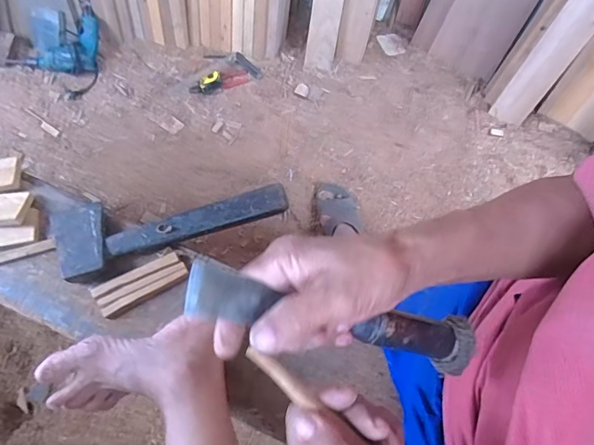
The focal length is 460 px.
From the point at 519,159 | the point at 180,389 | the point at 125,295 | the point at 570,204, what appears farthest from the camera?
the point at 519,159

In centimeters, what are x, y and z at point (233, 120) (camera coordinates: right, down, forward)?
(-19.5, -31.6, 142.8)

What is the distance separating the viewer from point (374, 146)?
1.386 m

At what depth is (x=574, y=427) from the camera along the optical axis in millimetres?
304

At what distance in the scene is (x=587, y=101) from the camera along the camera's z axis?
1336 mm

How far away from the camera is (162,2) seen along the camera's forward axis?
1403mm

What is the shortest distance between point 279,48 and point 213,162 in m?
0.431

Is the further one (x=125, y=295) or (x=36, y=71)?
(x=36, y=71)

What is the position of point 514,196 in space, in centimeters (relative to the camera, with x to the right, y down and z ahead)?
(18.3, -2.2, 38.1)

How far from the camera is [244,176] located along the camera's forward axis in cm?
136.6

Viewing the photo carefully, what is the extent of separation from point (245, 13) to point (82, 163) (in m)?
0.661

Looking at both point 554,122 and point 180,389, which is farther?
point 554,122

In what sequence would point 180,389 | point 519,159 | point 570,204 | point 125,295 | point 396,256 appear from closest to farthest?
point 396,256 < point 570,204 < point 180,389 < point 125,295 < point 519,159

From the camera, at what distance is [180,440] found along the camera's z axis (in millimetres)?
500

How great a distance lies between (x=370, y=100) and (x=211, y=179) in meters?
0.549

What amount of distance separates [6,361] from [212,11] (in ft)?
3.611

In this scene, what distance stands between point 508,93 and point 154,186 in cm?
109.3

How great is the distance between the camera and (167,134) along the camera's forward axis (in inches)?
56.23

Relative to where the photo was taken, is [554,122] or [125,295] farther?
[554,122]

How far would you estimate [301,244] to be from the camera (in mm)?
314

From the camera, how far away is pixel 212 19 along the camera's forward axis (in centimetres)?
143.3

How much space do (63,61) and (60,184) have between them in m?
0.398

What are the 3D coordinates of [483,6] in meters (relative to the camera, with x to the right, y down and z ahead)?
(0.605, -0.699, 1.446)
